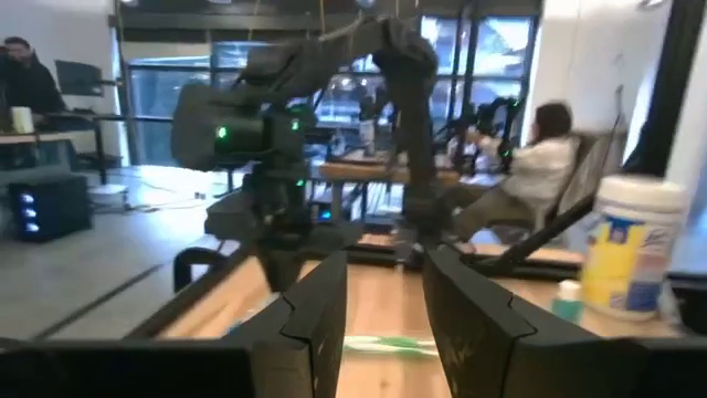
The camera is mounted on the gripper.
Is the spot at pixel (x=326, y=77) at less than 20 centimetres from the camera?
nope
Which one's further back, the spot at pixel (x=201, y=269) or the spot at pixel (x=281, y=307)?
the spot at pixel (x=201, y=269)
How far off is the spot at pixel (x=80, y=257) from whoever took this picture, in cm? Roughly is fine. Write numbers in words.
two hundred seventy-two centimetres
Depth reading at the spot at pixel (x=503, y=17), in cm? Roughly is fine. Write numbers in words.
four hundred nine centimetres
Which one is closer to the lens, the spot at pixel (x=492, y=173) or the spot at pixel (x=129, y=205), in this image?
the spot at pixel (x=492, y=173)
Measure how far the spot at pixel (x=326, y=77) and the spot at pixel (x=201, y=269) are from each other. I need it in cm. Roughly is fine. Write numbers in words.
forty-three centimetres
